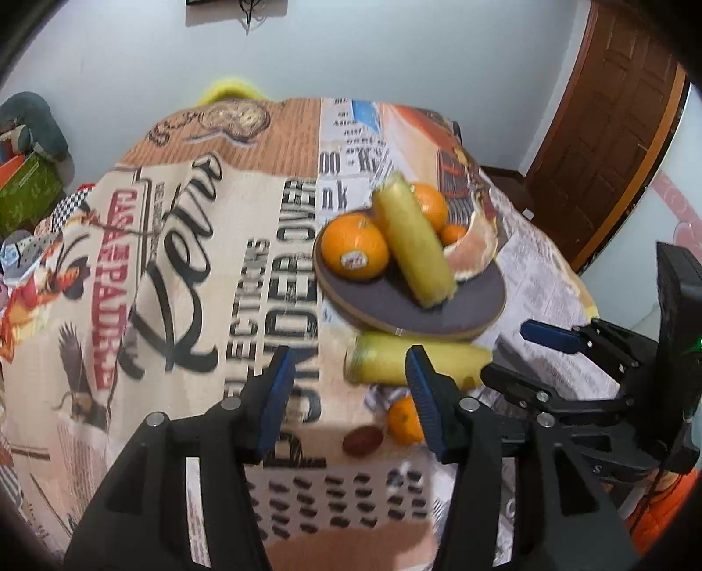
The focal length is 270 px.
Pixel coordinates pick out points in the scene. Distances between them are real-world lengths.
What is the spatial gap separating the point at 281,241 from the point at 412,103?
53.30 inches

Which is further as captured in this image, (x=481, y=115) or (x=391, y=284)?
(x=481, y=115)

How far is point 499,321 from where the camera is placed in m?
0.245

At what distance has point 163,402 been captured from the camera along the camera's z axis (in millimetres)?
148

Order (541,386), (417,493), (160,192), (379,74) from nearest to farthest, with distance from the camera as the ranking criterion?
(541,386)
(417,493)
(160,192)
(379,74)

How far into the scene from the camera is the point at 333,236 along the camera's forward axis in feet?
0.730

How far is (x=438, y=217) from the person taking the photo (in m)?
0.276

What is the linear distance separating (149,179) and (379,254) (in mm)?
323

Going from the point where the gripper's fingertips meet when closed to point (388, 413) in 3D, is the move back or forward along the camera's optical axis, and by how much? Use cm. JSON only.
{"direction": "forward", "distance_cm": 3.7}

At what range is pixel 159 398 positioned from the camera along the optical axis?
14.8 cm

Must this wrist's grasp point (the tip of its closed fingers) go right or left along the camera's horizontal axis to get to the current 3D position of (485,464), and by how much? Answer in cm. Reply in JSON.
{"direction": "right", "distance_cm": 3.3}

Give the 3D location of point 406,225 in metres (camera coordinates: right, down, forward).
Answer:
(0.043, -0.045, 0.206)

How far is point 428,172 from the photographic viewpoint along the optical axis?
38.1 centimetres

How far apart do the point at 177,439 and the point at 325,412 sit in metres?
0.126

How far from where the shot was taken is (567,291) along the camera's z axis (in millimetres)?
293

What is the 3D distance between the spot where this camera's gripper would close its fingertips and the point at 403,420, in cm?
6.9

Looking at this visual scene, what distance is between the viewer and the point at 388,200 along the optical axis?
206 millimetres

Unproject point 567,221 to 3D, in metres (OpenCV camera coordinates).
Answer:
(1.603, -0.461, 1.493)

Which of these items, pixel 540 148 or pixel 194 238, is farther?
pixel 540 148

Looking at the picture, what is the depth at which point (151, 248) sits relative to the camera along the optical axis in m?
0.224

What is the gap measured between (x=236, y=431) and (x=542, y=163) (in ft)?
7.701

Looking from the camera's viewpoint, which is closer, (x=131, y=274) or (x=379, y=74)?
(x=131, y=274)

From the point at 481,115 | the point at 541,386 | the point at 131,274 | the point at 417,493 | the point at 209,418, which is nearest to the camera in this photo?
the point at 209,418

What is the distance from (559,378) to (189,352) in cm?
35.1

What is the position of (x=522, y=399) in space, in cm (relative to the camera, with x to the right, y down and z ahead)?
(9.7, 6.6, 12.0)

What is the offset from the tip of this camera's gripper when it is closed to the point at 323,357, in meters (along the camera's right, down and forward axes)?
(-0.021, 0.021, 0.068)

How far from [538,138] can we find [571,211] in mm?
638
